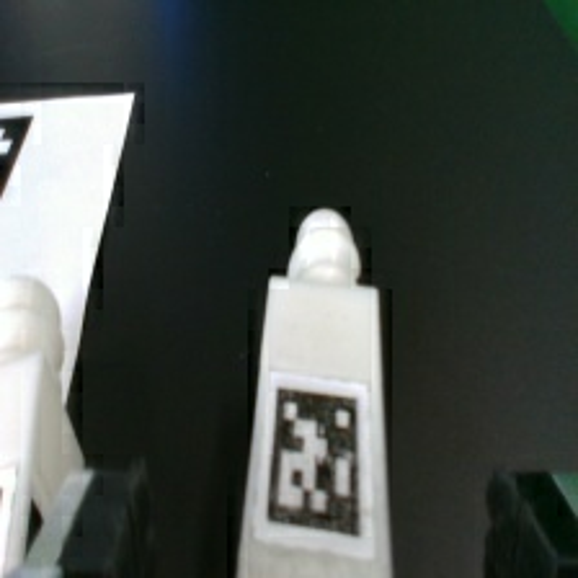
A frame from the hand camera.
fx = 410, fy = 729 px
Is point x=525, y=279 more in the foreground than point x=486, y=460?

no

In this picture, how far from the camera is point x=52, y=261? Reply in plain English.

16.1 cm, roughly.

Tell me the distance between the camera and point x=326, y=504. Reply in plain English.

8.6 cm.

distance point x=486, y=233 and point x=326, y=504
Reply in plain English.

Straight line: 11.5 cm.

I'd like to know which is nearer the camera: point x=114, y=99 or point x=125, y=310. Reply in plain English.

Going with point x=125, y=310.

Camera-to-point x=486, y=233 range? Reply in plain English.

16.7 cm or so.

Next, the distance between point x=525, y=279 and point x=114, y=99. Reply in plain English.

Around 19.7 cm, point to point.

